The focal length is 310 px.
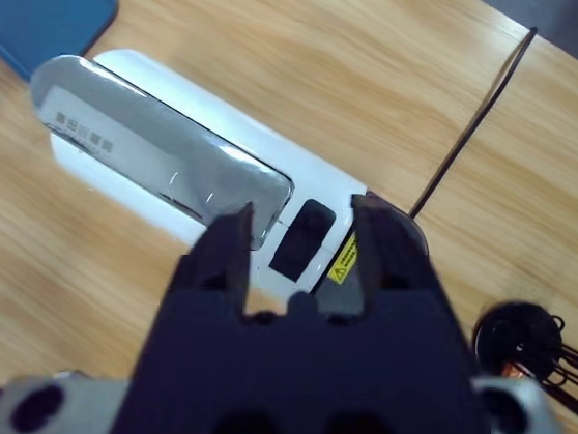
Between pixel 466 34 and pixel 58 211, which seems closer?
pixel 466 34

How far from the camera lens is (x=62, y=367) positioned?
1.377 feet

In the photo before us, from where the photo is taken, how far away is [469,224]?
1.260 feet

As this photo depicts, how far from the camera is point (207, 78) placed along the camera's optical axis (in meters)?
0.412

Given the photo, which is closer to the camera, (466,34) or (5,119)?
(466,34)

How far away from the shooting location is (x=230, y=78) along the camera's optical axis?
0.410 m

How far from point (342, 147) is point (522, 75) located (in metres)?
0.249

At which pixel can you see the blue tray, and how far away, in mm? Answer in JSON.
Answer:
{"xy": [33, 3], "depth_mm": 427}

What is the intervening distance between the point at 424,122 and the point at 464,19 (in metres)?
0.147

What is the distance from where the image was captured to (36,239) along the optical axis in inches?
16.67

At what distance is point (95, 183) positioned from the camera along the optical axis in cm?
20.3

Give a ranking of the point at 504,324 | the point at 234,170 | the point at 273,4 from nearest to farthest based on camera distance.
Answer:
the point at 234,170, the point at 504,324, the point at 273,4

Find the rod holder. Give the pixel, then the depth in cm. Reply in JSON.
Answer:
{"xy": [525, 341], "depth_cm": 36.4}

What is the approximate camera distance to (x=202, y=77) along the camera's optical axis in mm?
412

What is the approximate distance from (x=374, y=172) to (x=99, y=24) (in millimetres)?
417

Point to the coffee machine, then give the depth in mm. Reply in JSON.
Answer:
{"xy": [169, 174], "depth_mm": 184}

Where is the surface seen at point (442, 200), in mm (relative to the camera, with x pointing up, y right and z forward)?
(21, 197, 387)

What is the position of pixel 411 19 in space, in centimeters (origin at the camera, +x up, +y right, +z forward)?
(25.8, 16.0, 39.5)

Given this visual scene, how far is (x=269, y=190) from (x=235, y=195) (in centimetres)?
2.0

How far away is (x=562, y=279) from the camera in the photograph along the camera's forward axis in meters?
0.375
